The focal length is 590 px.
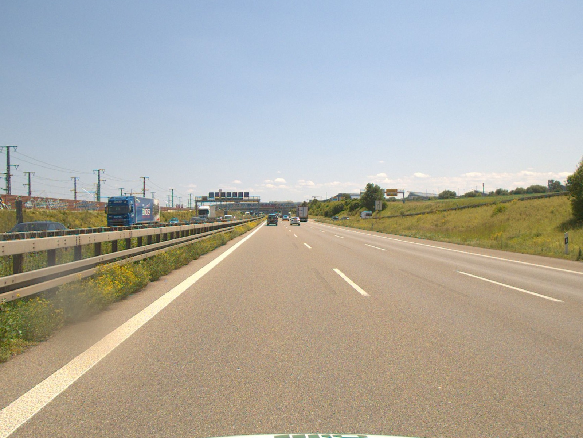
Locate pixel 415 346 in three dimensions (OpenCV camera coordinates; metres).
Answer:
(1.49, 1.46, 7.11)

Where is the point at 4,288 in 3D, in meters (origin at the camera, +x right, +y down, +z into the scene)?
(-3.64, 0.84, 7.46)

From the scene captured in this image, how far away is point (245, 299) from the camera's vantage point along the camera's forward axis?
11.1 metres

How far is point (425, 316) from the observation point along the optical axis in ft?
30.5

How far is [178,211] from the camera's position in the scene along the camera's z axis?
27.5 metres

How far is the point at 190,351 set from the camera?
22.1 ft

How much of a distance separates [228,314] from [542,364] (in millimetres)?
4737

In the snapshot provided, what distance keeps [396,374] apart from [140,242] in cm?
1205

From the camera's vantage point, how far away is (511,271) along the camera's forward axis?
17684 mm

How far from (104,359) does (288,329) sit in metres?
2.67

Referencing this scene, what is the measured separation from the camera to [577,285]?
1432cm

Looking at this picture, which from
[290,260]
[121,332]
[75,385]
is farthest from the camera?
[290,260]

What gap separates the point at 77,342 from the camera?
7.12 metres

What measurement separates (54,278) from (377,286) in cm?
697

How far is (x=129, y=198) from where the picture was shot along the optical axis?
63.8 metres

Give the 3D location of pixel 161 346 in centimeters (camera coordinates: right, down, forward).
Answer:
(-154, 143, 697)

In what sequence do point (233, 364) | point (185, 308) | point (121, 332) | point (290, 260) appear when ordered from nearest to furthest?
point (233, 364) < point (121, 332) < point (185, 308) < point (290, 260)

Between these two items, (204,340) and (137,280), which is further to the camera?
(137,280)

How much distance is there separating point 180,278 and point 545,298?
8.34m

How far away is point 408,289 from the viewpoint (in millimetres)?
12811

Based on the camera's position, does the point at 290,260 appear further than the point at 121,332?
Yes

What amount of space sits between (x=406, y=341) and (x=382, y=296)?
4.23 meters

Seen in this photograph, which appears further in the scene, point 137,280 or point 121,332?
point 137,280
